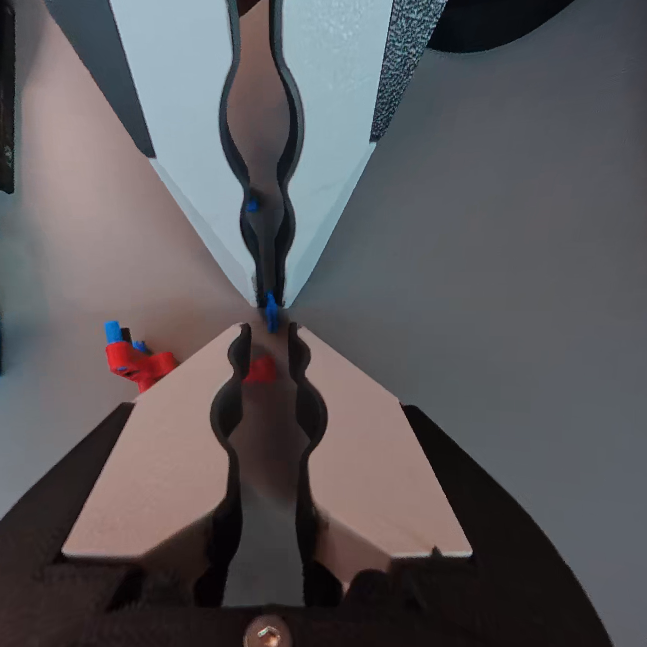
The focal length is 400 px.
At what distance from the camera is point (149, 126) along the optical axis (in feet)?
0.339

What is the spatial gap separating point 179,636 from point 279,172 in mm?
117

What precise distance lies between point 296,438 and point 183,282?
3.03 inches

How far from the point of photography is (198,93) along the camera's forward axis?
10.2 cm

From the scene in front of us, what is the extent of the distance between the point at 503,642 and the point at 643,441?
0.462ft

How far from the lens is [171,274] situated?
160 mm

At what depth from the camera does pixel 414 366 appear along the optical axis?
16.0 cm

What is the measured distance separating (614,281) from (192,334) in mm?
168

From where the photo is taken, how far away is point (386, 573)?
0.196 feet

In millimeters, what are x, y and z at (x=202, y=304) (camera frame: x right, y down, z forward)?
(-50, -6, 157)

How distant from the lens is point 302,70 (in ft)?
0.343

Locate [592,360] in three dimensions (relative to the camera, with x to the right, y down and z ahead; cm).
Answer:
(10.0, 1.6, 16.8)

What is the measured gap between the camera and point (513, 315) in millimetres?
170

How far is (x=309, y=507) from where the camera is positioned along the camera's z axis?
0.069m

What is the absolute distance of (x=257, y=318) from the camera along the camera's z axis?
158mm

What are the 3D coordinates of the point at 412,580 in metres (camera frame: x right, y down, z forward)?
(0.013, 0.039, 0.060)

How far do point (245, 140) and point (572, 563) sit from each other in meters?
0.206
